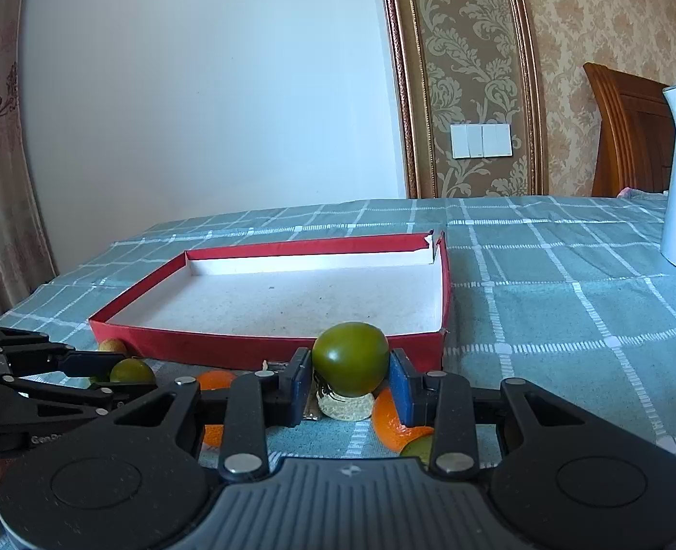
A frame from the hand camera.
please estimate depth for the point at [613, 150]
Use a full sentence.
The point at [613, 150] lies at roughly 76.1 cm from the camera.
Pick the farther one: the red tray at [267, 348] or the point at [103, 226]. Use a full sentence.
Between the red tray at [267, 348] and the point at [103, 226], the more distant from the lens is the point at [103, 226].
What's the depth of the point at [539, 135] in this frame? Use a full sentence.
Relative to the camera, the point at [539, 135] sits at a depth of 82.8 cm.
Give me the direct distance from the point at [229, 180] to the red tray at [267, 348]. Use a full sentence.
The real-world distance between the point at [229, 180] and the red tray at [267, 348] is approximately 82.4 cm.
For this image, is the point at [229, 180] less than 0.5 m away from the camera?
No
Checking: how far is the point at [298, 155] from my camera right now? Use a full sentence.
In camera coordinates, the point at [298, 155] has a depth of 92.5 cm.
